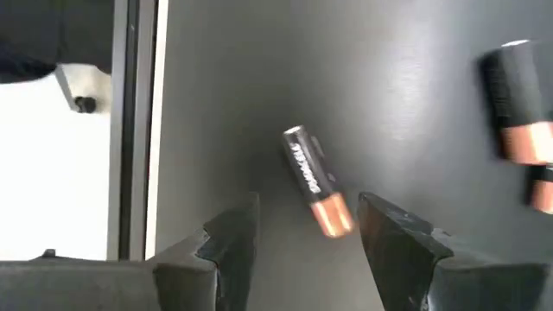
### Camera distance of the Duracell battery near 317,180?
13.9 cm.

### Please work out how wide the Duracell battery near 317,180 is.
1.6 cm.

